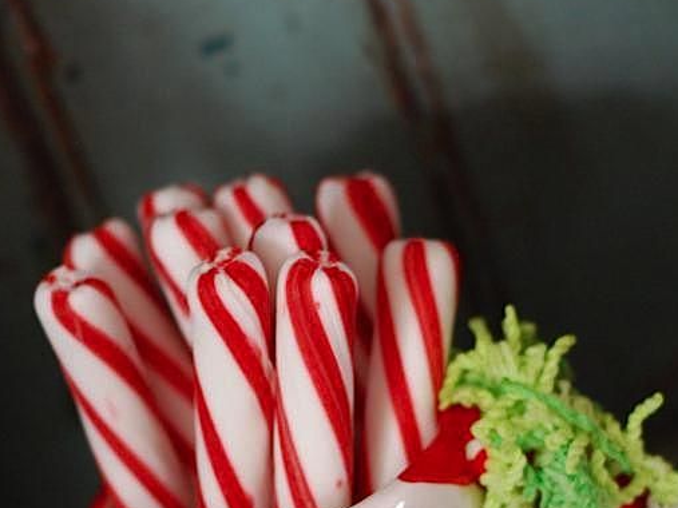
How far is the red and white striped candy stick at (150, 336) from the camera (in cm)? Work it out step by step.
Edge pixels: (67, 245), (192, 455)
Physical span ≈ 4.7 cm
Apparent span = √((192 − 67)² + (455 − 245)²) = 244 px
Focal length ≈ 2460 px
Distance from the camera = focal length × physical span / apparent span = 2460 × 4.7 / 244 = 47.4 cm
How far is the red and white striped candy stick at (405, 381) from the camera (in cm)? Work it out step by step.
Edge pixels: (411, 239), (384, 488)
Physical span ≈ 4.5 cm
Apparent span = √((411 − 384)² + (488 − 239)²) = 250 px
Distance from the camera = focal length × physical span / apparent span = 2460 × 4.5 / 250 = 44.3 cm
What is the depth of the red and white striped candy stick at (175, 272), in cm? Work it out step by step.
Edge pixels: (148, 230), (190, 335)
Physical span ≈ 2.1 cm
Apparent span = √((190 − 148)² + (335 − 230)²) = 113 px
Distance from the camera = focal length × physical span / apparent span = 2460 × 2.1 / 113 = 45.7 cm
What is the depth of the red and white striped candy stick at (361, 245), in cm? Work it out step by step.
Edge pixels: (315, 192), (374, 309)
Physical span ≈ 2.5 cm
Apparent span = √((374 − 315)² + (309 − 192)²) = 131 px
Distance from the camera = focal length × physical span / apparent span = 2460 × 2.5 / 131 = 46.9 cm
